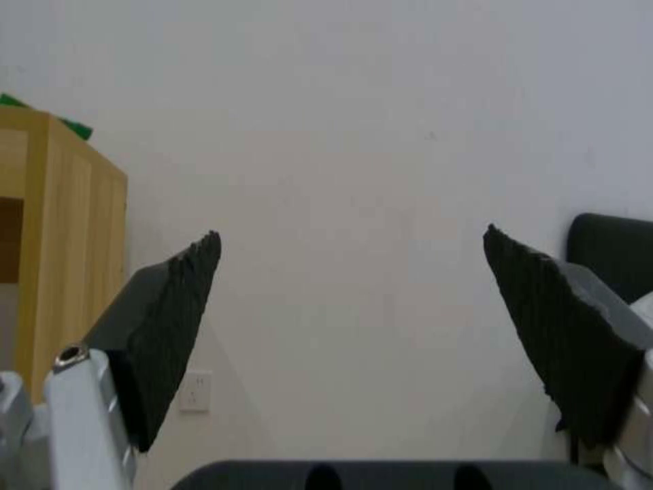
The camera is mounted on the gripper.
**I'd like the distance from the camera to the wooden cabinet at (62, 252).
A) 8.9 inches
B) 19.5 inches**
B)

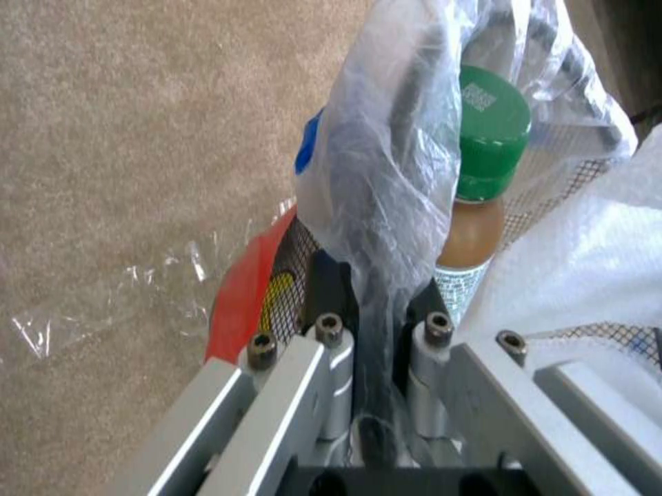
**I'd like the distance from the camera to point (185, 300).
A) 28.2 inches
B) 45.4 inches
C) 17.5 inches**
C)

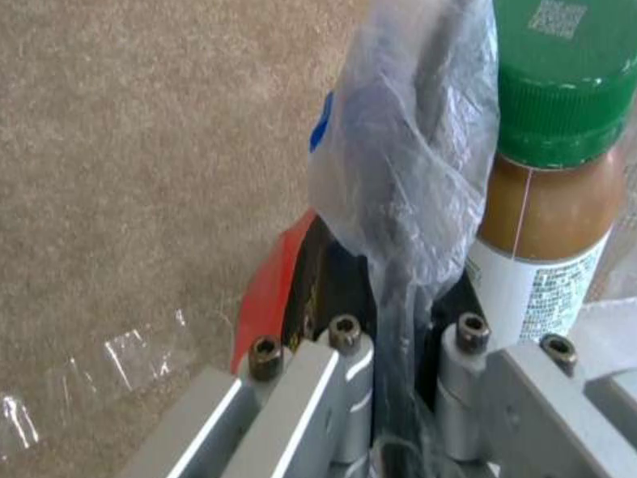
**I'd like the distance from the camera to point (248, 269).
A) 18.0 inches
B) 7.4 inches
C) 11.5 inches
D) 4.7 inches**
A)

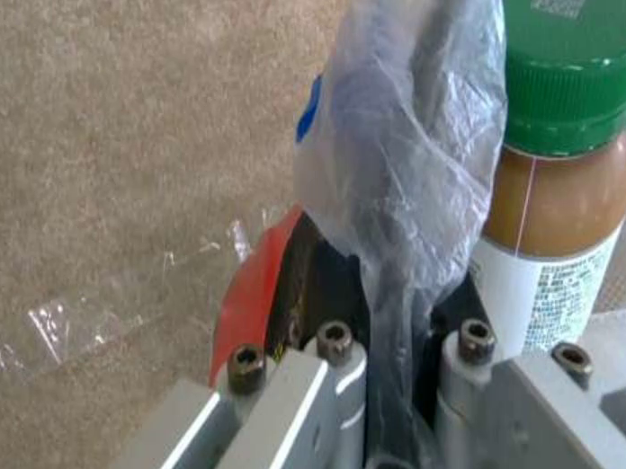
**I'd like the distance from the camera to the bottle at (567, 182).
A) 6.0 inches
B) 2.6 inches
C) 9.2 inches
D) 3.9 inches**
A)

